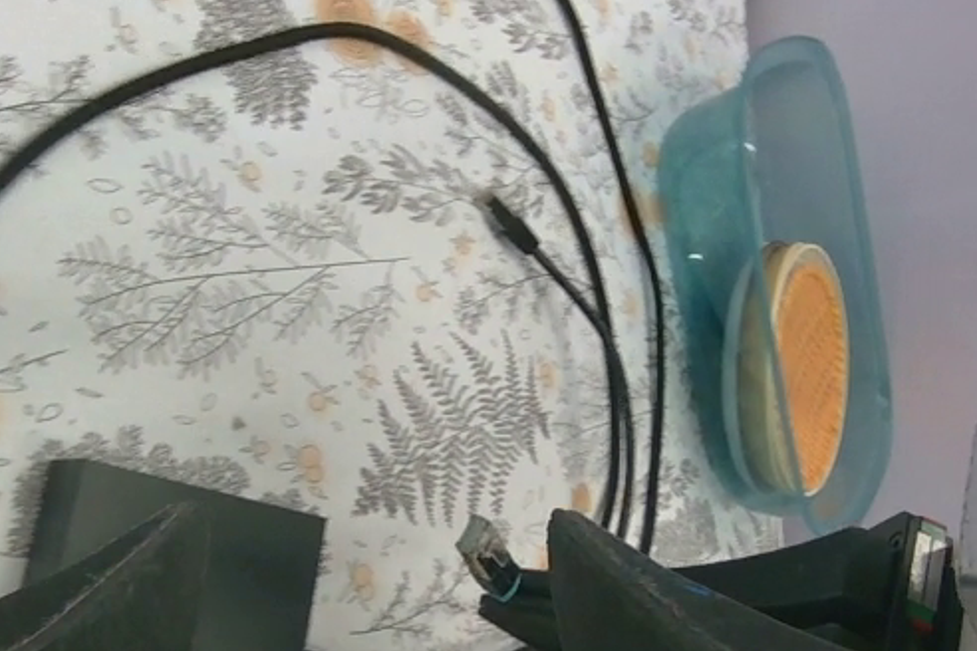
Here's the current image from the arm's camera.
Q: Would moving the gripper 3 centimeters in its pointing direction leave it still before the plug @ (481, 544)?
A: yes
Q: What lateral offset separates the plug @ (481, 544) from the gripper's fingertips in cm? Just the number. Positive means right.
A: +3
